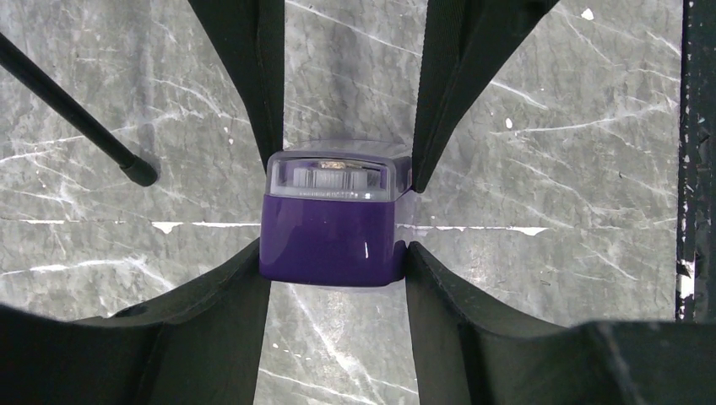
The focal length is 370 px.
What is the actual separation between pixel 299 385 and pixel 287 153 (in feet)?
0.84

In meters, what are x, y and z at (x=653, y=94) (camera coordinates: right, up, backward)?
(0.236, 0.088, -0.287)

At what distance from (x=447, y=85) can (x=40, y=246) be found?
36.9 centimetres

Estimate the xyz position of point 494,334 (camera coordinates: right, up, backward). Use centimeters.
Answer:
(2.2, -2.1, -5.9)

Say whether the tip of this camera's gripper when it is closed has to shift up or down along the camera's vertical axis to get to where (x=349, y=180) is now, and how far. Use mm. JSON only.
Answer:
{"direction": "up", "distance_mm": 25}

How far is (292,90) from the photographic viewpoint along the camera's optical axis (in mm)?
300

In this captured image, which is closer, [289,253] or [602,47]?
[289,253]

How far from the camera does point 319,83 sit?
0.30 m

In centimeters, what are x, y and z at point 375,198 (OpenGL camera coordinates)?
(0.5, 0.2, -10.3)

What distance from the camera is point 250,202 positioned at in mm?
302

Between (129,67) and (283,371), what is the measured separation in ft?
0.94

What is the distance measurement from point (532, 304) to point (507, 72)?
0.19m

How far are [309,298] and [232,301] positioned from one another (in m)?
0.21

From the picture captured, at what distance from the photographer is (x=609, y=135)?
28.9cm

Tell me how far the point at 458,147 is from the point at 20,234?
379 millimetres

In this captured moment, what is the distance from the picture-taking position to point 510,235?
293mm

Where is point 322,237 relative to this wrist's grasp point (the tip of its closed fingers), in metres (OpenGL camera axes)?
(-0.004, 0.008, 0.049)

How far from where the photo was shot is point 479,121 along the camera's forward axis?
0.962ft

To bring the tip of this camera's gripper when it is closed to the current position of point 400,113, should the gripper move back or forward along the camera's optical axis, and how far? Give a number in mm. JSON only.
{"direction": "forward", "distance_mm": 147}

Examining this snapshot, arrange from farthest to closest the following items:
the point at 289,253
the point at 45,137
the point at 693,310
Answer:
the point at 45,137, the point at 693,310, the point at 289,253

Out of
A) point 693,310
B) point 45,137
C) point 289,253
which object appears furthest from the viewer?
point 45,137

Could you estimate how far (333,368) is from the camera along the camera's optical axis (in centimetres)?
30.0

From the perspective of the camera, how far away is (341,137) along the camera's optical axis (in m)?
0.30

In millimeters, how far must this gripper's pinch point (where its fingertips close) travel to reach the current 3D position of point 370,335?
175

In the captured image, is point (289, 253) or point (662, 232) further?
point (662, 232)

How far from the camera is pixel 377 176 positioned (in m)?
0.11
